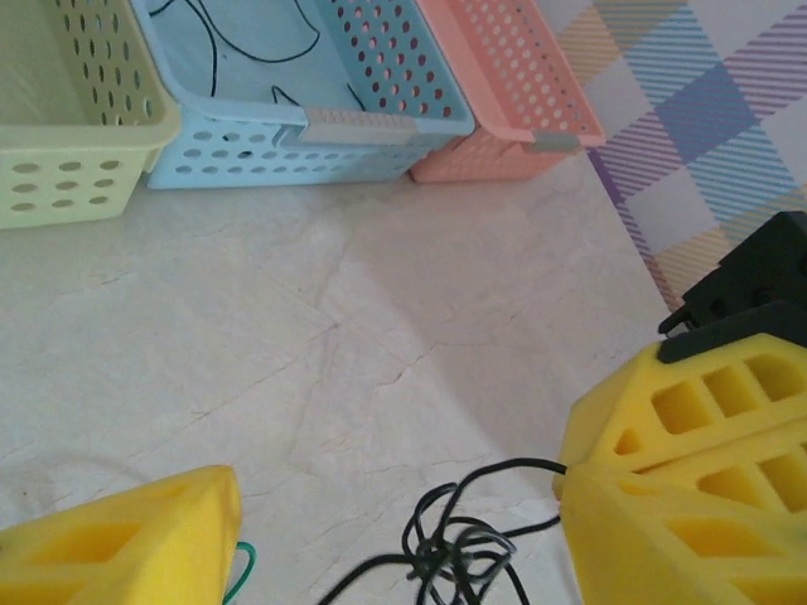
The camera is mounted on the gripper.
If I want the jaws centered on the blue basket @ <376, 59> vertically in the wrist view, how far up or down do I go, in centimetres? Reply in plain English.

Move 7.5 centimeters up.

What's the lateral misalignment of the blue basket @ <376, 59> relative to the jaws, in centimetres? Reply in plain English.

I'd say 1.5 centimeters to the left.

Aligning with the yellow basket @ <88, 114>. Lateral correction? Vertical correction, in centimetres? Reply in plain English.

Move 16.1 centimeters to the left and 4.9 centimeters up.

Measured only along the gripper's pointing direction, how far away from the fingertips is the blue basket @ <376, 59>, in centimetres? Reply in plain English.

Approximately 36.2 centimeters.

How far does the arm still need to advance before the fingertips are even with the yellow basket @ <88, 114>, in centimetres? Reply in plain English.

Close to 20.6 centimeters.

